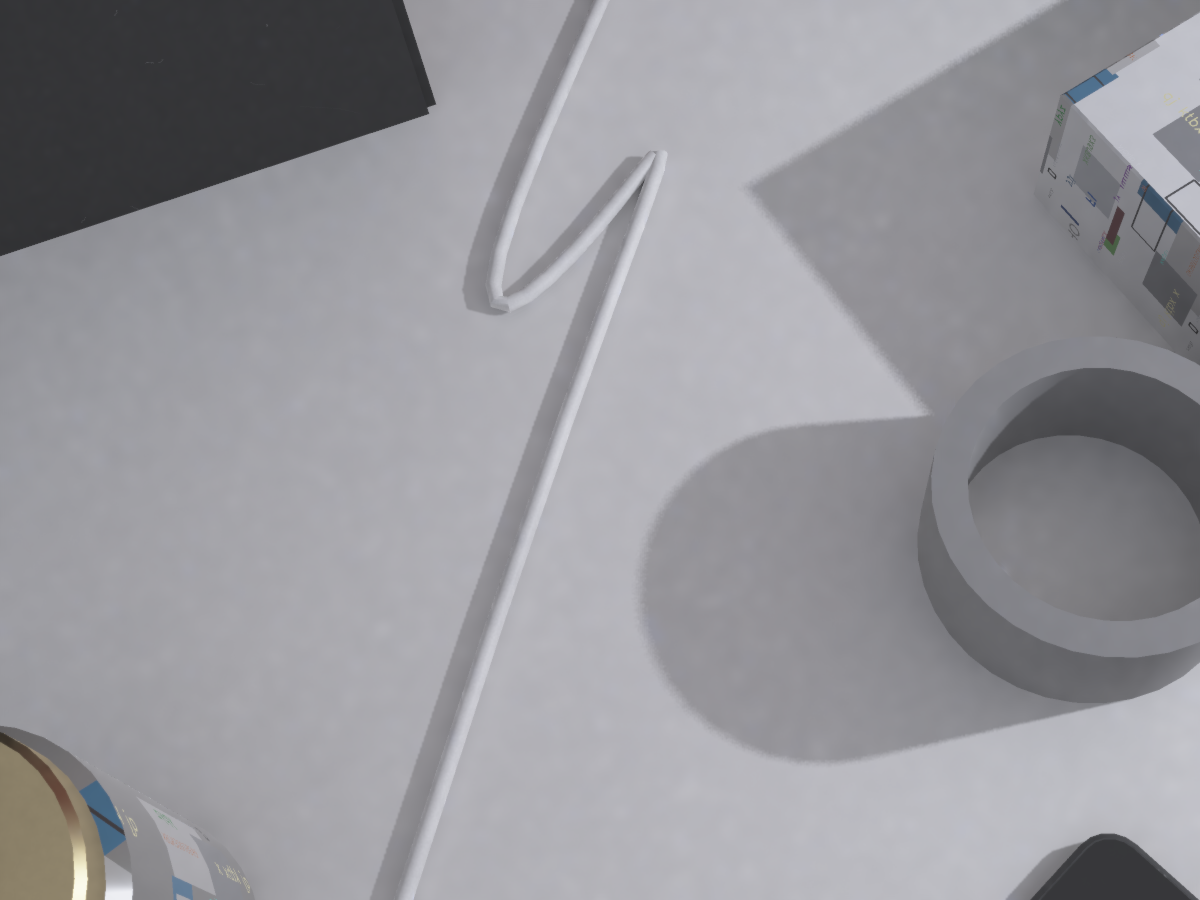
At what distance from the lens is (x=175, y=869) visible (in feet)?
1.33

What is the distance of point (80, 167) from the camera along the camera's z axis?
54.8cm

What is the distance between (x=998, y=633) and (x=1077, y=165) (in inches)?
6.12

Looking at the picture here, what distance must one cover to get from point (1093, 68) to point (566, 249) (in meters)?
0.19

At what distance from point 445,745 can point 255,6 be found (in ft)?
0.78

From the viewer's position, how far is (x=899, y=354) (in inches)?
20.72

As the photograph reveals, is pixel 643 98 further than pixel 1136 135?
Yes

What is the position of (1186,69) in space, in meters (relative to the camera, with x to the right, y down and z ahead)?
(0.178, -0.115, 0.491)

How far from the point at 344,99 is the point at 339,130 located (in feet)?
0.05

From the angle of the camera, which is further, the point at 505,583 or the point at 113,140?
the point at 113,140

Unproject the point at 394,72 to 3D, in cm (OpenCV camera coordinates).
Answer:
(-7.1, -13.0, 55.6)

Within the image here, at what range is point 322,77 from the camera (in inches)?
21.53

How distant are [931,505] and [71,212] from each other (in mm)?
315

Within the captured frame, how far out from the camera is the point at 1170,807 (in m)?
0.46

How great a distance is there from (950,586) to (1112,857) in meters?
0.09

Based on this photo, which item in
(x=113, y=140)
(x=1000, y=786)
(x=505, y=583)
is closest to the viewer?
(x=1000, y=786)

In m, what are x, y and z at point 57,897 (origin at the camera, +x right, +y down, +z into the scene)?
(-0.118, 0.097, 0.352)

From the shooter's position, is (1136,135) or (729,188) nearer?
(1136,135)

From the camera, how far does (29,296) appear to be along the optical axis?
0.57 m

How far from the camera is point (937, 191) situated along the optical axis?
54.9cm

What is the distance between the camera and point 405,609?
0.51 metres

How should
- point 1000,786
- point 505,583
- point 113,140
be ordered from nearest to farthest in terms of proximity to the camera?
1. point 1000,786
2. point 505,583
3. point 113,140

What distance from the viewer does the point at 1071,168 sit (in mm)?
512
